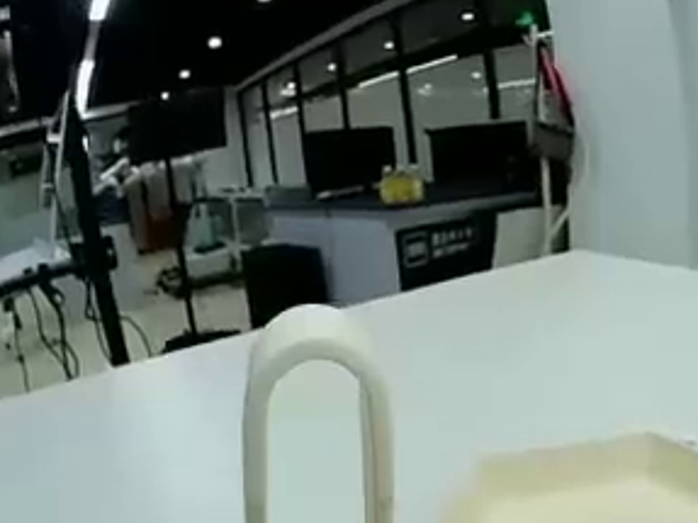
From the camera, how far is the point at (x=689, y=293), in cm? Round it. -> 66 cm
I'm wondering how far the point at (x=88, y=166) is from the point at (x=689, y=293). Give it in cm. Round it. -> 100 cm
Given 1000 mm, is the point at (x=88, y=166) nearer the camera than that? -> yes
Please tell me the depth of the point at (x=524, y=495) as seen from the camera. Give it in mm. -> 264 mm
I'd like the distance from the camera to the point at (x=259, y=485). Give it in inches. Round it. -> 3 in
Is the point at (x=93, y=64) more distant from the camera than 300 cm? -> yes
